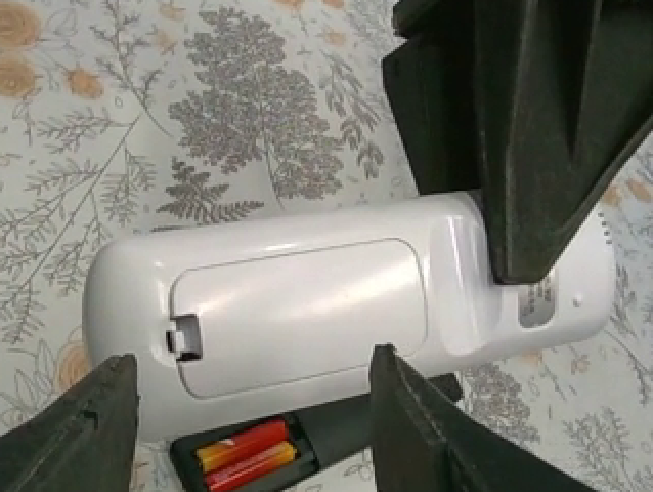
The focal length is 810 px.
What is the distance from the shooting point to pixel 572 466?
42.2 cm

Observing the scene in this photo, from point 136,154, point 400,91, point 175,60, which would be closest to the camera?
point 400,91

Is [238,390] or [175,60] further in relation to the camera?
[175,60]

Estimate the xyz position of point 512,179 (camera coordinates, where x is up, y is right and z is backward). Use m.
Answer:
(0.016, 0.044, -0.198)

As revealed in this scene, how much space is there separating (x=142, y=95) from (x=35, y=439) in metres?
0.366

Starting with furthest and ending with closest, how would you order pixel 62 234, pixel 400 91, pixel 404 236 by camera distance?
1. pixel 62 234
2. pixel 400 91
3. pixel 404 236

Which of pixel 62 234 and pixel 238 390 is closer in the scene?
pixel 238 390

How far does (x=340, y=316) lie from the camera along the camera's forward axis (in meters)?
0.183

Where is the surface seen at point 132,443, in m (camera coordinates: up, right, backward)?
(-0.034, -0.034, -0.137)

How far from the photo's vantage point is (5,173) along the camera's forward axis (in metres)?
0.371

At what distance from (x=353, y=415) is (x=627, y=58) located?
20.4cm

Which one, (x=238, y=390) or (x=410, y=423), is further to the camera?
(x=238, y=390)

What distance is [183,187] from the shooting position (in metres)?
0.415

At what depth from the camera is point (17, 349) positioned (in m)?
0.324

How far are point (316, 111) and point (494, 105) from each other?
11.98 inches

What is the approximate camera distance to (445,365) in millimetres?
200

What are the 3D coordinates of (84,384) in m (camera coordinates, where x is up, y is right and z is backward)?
(-0.022, -0.038, -0.122)

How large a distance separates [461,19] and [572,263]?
0.074 meters

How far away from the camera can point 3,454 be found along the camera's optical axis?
0.092 m

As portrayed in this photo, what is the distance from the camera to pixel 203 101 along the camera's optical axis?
459 millimetres

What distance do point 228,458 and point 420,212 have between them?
17.0cm

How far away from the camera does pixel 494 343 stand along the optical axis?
0.204 metres

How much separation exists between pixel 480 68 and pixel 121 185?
0.785ft
